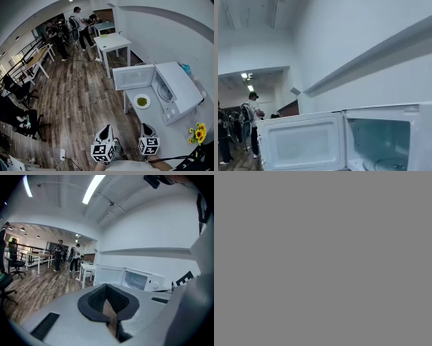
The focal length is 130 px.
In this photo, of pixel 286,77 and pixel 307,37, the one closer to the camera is pixel 307,37.
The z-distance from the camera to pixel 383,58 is 1.26 m.
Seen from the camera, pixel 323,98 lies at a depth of 2.32 m.
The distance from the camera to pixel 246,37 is 2.63 m.
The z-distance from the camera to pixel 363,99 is 1.49 m.
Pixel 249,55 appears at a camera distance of 2.55 m.
